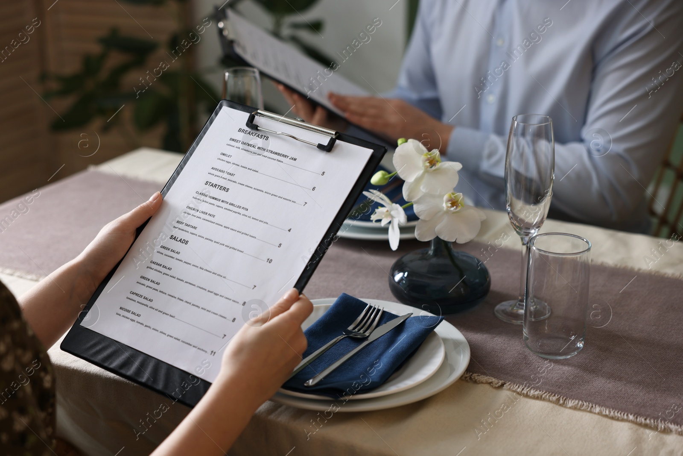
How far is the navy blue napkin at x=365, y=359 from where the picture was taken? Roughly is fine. 86 cm.
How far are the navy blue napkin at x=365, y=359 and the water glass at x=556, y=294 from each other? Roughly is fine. 21 cm.
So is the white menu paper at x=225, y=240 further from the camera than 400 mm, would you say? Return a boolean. True
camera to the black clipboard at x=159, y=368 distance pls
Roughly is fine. 83 cm.
